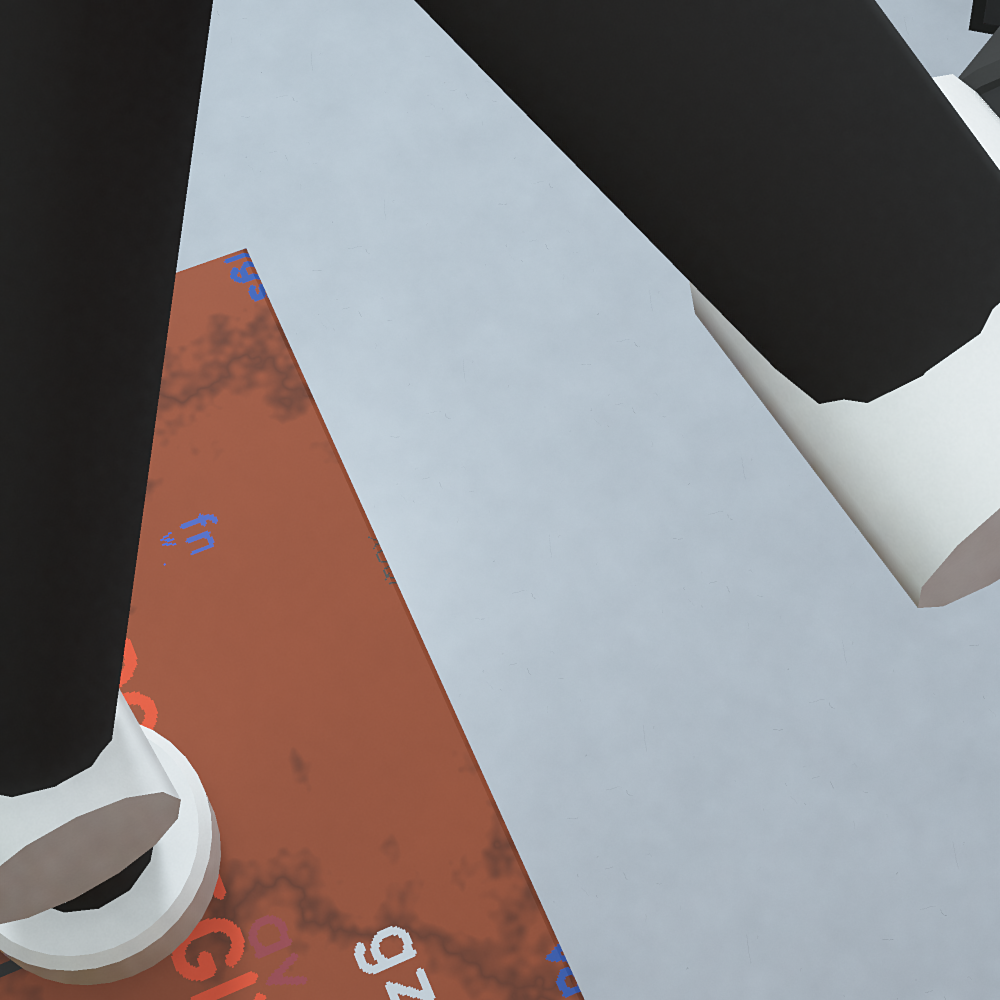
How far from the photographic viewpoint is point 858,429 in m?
0.316

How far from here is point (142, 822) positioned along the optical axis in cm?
52.1

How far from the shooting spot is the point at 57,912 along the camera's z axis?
603mm

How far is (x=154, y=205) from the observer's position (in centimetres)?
30.3

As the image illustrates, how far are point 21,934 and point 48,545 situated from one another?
0.868 feet

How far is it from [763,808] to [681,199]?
4.335 feet

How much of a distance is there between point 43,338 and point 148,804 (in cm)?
22.4

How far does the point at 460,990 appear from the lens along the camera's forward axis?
2.066 feet

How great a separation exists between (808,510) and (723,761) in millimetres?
256

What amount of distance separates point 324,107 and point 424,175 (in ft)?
0.430

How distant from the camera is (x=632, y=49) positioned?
0.251m

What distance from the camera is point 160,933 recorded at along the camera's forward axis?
0.604m

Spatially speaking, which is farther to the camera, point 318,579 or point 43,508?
point 318,579

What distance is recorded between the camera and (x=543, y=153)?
1.823 metres

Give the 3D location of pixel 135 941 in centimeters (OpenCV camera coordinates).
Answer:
(-12.1, 14.6, 60.0)

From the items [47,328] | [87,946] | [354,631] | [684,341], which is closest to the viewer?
[47,328]

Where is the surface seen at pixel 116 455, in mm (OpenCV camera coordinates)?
(-77, -9, 364)

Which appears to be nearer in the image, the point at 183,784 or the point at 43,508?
the point at 43,508

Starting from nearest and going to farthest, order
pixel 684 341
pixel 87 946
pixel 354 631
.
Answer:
pixel 87 946, pixel 354 631, pixel 684 341

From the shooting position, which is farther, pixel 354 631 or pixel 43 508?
pixel 354 631

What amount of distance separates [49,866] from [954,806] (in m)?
1.174

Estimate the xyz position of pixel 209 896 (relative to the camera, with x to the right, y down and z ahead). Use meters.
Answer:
(-0.101, 0.138, 0.632)

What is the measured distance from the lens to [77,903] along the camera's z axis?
593mm
